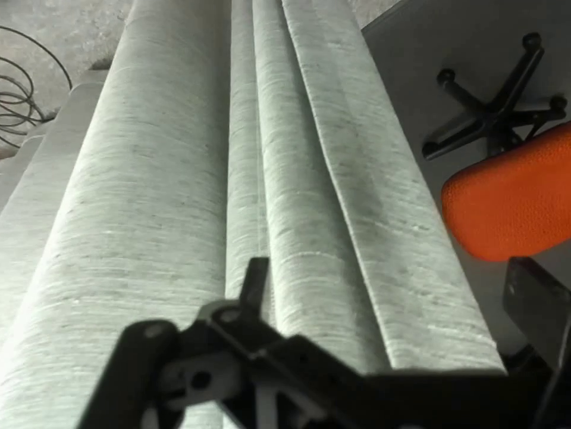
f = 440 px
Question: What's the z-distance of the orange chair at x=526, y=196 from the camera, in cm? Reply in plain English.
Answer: That's 136.1 cm.

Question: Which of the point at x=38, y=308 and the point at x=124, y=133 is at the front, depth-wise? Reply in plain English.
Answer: That's the point at x=38, y=308.

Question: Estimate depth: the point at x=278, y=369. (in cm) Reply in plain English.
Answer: I'd estimate 8.9 cm.

